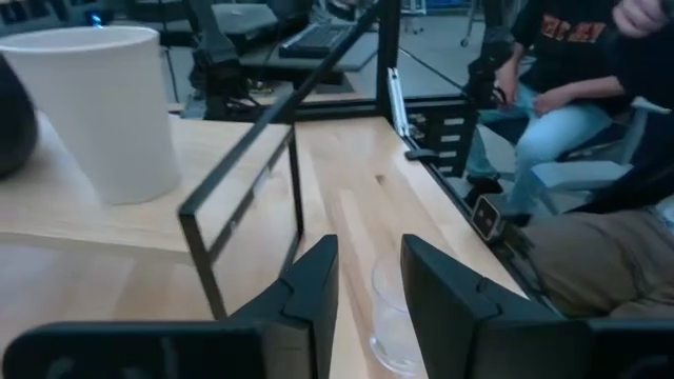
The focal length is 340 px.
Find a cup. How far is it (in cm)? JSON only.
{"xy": [87, 68], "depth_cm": 18.3}
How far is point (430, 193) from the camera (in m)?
0.532
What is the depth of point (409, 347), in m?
0.294
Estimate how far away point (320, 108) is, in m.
0.797
